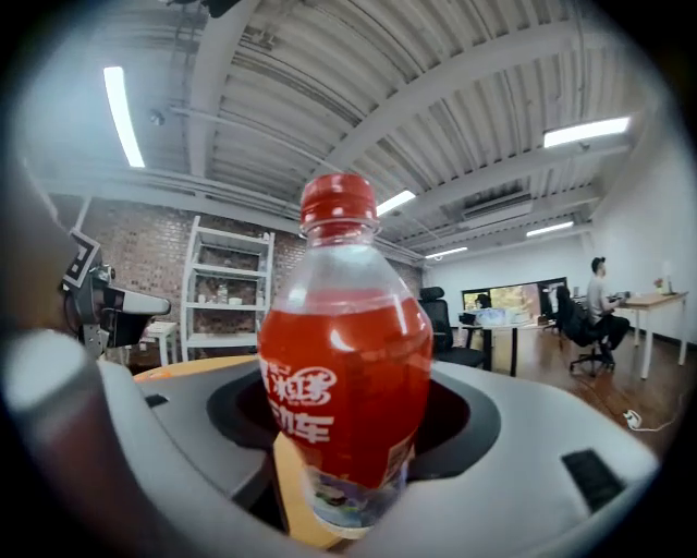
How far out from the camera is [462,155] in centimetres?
160.4

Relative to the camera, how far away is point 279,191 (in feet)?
7.86

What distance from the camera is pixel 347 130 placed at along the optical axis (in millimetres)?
1430

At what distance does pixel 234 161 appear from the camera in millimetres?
1650

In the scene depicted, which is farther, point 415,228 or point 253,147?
point 415,228

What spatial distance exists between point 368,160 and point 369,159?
2.1 cm

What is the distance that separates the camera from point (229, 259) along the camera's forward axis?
183.6 centimetres

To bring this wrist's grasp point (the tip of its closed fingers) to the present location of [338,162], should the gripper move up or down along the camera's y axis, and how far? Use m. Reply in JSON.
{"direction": "up", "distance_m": 1.310}

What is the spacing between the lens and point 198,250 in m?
1.69

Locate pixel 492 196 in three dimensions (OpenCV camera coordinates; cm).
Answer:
(259.7, -142.5, 226.2)

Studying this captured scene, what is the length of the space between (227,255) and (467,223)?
162.72 inches

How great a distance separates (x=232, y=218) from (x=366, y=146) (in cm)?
207.7

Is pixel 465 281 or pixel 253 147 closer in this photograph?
pixel 253 147

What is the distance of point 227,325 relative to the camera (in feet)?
6.10

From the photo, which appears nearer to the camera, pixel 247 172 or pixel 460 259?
pixel 247 172

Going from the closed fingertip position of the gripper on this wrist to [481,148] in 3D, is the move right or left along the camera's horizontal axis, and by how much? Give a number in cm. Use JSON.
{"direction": "right", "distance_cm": 166.0}

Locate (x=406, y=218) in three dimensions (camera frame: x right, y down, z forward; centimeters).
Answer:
(110.8, -110.1, 301.2)

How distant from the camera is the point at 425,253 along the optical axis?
4838 mm

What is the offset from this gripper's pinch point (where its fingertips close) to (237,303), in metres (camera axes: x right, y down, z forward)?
(-1.260, 0.269, 1.541)

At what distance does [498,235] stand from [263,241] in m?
5.11

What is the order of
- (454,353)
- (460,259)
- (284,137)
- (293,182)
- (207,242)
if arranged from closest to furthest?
(454,353) → (284,137) → (207,242) → (293,182) → (460,259)

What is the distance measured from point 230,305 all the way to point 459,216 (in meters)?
4.23

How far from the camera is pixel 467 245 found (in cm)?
395.0

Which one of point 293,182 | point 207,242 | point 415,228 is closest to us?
point 207,242

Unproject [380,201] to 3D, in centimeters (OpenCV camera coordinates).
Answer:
(54.9, -131.6, 275.2)

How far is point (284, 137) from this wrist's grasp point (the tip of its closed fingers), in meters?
2.21

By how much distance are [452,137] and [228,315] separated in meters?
3.57
